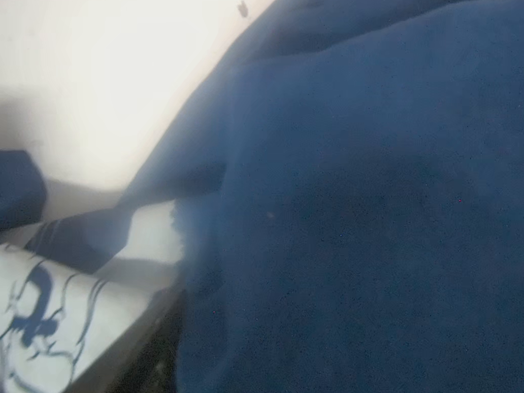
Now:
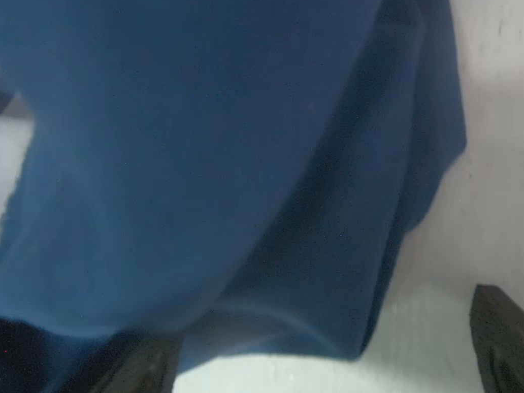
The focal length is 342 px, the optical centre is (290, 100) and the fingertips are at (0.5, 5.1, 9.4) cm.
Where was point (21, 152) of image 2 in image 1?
[130, 322]
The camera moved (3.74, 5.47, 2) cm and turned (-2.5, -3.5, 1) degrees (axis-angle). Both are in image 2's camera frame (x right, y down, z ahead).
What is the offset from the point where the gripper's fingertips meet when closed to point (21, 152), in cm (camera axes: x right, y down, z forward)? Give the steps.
Same point in image 1: (130, 322)
Lens distortion: small, but non-square pixels can throw off triangulation
Depth ≈ 11.4 cm
Right of the camera = (x - centre x) × depth / focal length = (21 - 290) × 11.4 / 342 = -9.0 cm
Down from the camera = (y - centre y) × depth / focal length = (152 - 100) × 11.4 / 342 = 1.7 cm
Offset = (right, down, depth) - fingertips = (-9.0, 1.7, 11.4) - (0.5, 5.1, 9.4) = (-9.5, -3.4, 2.0) cm
Would closing now pinch that exact spot? no
